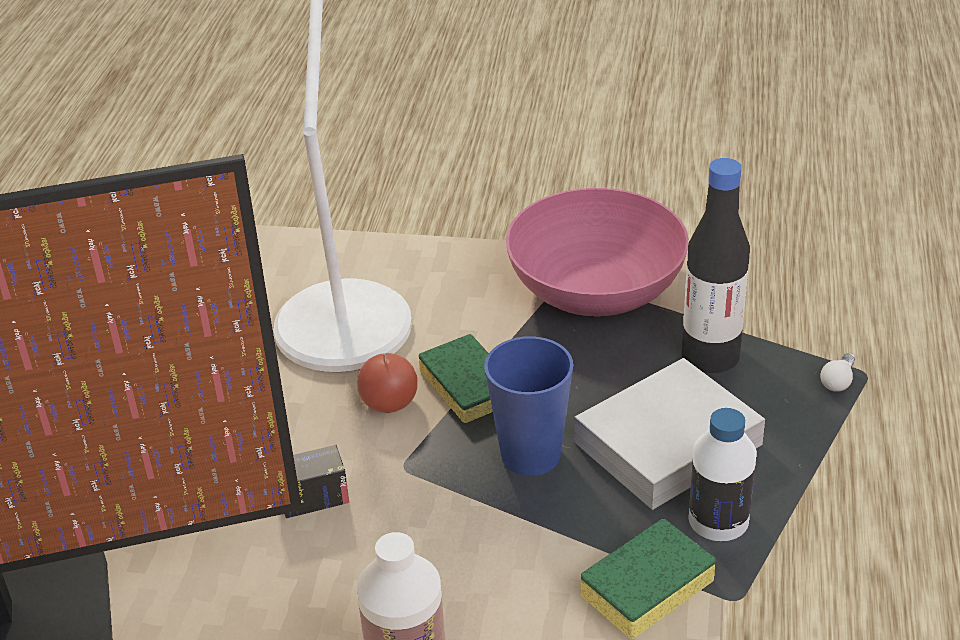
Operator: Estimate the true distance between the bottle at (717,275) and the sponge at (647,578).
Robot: about 0.32 metres
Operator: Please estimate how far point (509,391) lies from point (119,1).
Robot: about 2.91 metres
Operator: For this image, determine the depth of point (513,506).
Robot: about 1.36 metres
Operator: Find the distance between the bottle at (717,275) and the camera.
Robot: about 1.42 metres
